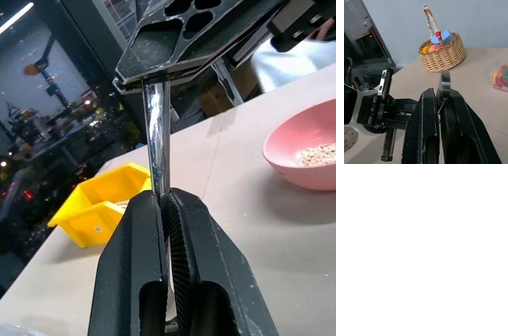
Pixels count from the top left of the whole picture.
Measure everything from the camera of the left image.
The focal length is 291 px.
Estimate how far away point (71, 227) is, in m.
0.485
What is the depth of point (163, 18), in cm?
9.3
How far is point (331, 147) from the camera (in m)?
0.322
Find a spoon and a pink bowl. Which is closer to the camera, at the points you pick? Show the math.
Spoon: pixel (156, 143), depth ≈ 9.8 cm
Pink bowl: pixel (317, 153), depth ≈ 32.6 cm
Compare the depths: 9.8 < 32.6
Answer: spoon
